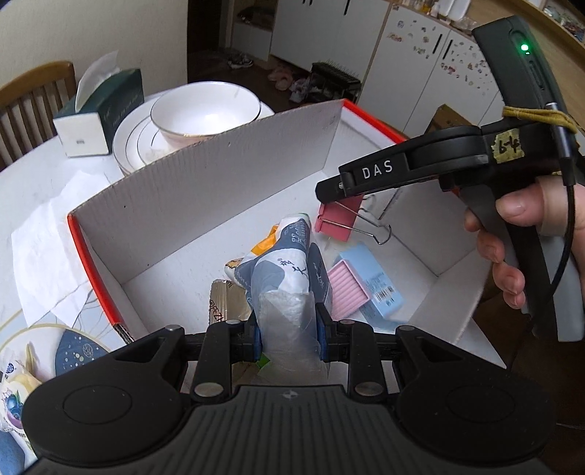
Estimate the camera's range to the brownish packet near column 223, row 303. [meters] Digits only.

0.202

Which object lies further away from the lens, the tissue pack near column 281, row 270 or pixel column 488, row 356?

pixel column 488, row 356

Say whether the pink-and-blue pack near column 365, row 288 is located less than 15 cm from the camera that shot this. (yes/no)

no

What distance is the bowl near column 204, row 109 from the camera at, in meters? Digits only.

0.276

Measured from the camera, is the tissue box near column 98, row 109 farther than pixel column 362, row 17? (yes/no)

no

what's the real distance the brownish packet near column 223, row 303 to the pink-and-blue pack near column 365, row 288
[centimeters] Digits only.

11.8

